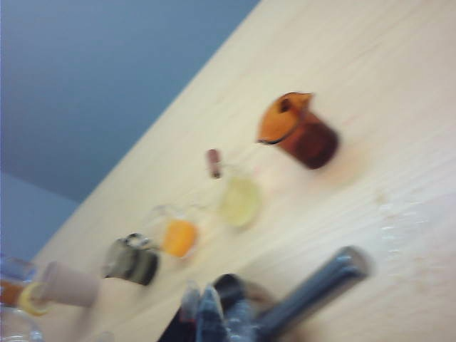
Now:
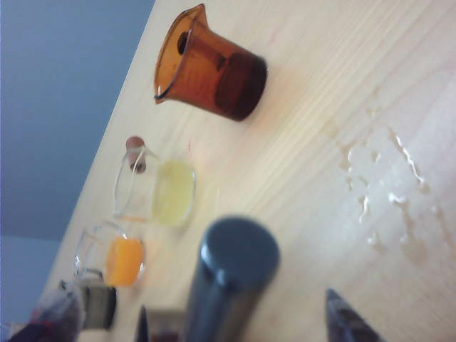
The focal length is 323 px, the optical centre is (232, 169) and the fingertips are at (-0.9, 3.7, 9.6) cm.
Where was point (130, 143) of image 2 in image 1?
[209, 155]
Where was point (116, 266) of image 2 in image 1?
[174, 240]
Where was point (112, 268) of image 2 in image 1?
[171, 241]
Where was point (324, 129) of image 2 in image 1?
[377, 200]
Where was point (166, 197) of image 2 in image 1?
[235, 203]
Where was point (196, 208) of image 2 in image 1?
[257, 218]
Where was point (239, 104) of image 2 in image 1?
[315, 159]
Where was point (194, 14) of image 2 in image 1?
[304, 98]
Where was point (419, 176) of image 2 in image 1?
[436, 247]
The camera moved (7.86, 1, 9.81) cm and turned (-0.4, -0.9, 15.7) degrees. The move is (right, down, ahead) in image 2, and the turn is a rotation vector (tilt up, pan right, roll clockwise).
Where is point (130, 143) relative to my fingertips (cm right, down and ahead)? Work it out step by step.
Same point in image 1: (209, 155)
Lens distortion: small
With the camera's turn undone = (209, 155) rotated by (0.4, 0.9, -15.7) degrees = (211, 159)
Parallax in x = 211 - 130 = 81 px
Pixels from centre = 211 - 232 = -21 px
Depth = (focal length * move right - pixels from centre * move ahead) / parallax = (323 * 7.86 - (-21) * 9.81) / 81 = (2538.78 - (-206.01)) / 81 = 2744.79 / 81 = 33.9 cm
Right of the camera = (x - centre x) * depth / focal length = (130 - 232) * 33.9 / 323 = -10.7 cm
Down from the camera = (y - centre y) * depth / focal length = (143 - 169) * 33.9 / 323 = -2.7 cm
From the fingertips = (right, down, depth) - fingertips = (-10.7, -2.7, 33.9) - (-0.9, 3.7, 9.6) = (-9.8, -6.4, 24.3) cm
Would closing now pinch that exact spot? no
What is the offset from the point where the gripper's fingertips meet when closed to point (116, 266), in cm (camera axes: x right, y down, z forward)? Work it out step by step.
Same point in image 1: (174, 240)
Lens distortion: small
With the camera's turn undone = (174, 240) rotated by (0.4, 0.9, -15.7) degrees = (200, 250)
Parallax in x = 200 - 116 = 84 px
Pixels from centre = 200 - 232 = -32 px
Depth = (focal length * move right - pixels from centre * move ahead) / parallax = (323 * 7.86 - (-32) * 9.81) / 84 = (2538.78 - (-313.92)) / 84 = 2852.7 / 84 = 34.0 cm
Right of the camera: about -12.0 cm
Down from the camera: about 10.1 cm
From the fingertips = (right, down, depth) - fingertips = (-12.0, 10.1, 34.0) - (-0.9, 3.7, 9.6) = (-11.1, 6.4, 24.4) cm
Would closing now pinch that exact spot? no
